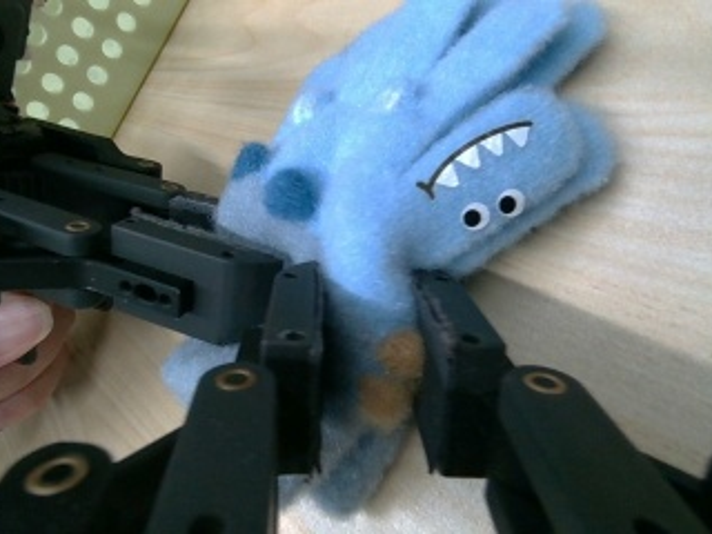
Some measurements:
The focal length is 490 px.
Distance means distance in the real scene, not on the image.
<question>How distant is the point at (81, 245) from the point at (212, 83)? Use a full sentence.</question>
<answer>The actual distance between the point at (212, 83) and the point at (81, 245) is close to 13.2 centimetres.</answer>
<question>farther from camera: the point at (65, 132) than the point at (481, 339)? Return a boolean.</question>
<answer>true</answer>
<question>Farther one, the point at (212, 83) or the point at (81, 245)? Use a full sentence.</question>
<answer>Between the point at (212, 83) and the point at (81, 245), the greater distance from the camera belongs to the point at (212, 83).</answer>
